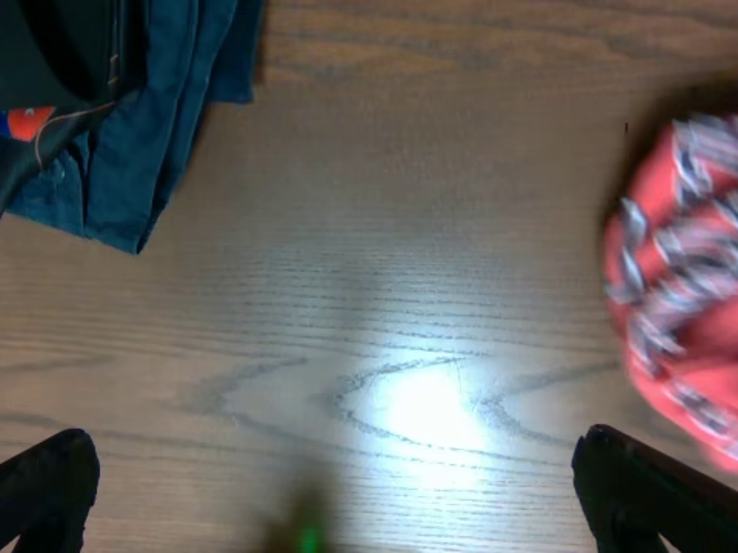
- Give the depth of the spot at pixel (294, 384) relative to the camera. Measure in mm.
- ~353 mm
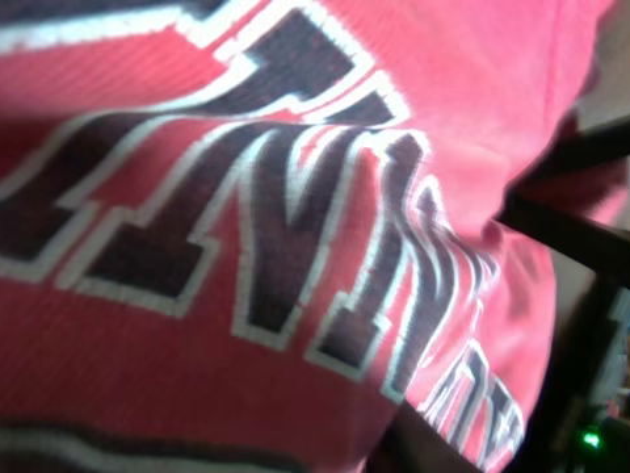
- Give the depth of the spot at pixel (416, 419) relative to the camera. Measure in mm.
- ~72 mm
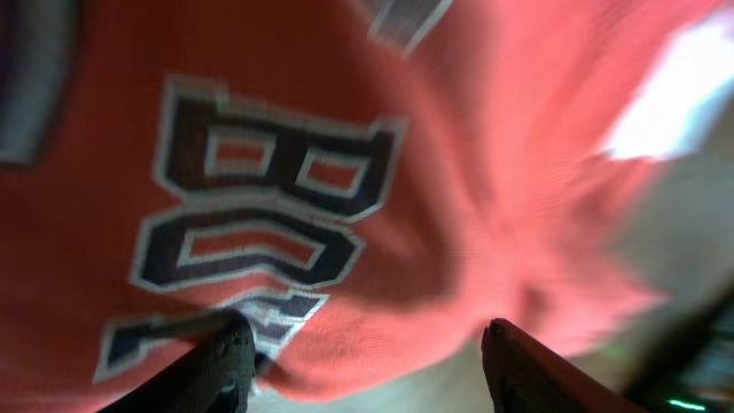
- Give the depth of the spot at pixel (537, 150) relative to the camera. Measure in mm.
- ~165 mm
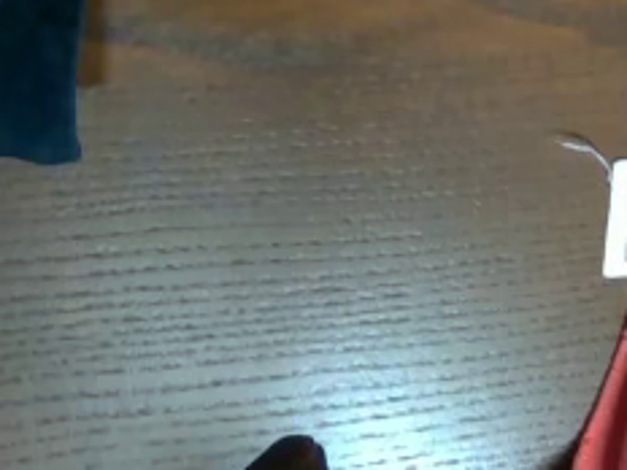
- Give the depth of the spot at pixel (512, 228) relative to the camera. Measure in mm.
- ~221 mm
